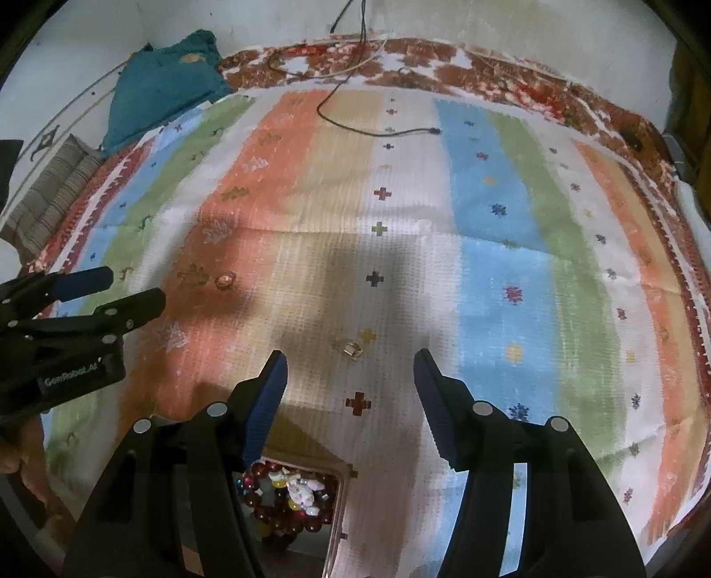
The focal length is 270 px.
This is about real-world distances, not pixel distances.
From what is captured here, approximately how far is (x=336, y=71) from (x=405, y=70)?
170 mm

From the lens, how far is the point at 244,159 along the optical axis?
1.160 ft

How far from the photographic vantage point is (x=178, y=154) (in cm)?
39.0

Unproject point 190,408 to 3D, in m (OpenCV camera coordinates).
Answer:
(-0.145, 0.104, 0.194)

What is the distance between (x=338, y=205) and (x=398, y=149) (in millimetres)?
142

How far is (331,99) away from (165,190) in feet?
1.135

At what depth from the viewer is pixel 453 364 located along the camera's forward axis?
8.26 inches

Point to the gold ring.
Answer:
(352, 348)

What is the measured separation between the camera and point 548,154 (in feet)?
1.195

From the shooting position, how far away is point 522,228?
0.273m

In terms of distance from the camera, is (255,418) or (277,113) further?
(277,113)

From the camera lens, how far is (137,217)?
0.316m

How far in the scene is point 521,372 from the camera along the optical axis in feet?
0.661

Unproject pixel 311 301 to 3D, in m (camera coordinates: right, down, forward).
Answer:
(-0.039, 0.010, 0.246)

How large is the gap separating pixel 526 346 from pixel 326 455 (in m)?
0.197

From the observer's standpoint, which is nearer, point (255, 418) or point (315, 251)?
point (255, 418)

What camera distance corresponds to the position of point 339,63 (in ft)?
1.725

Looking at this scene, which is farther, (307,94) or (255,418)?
(307,94)

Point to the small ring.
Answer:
[225,280]
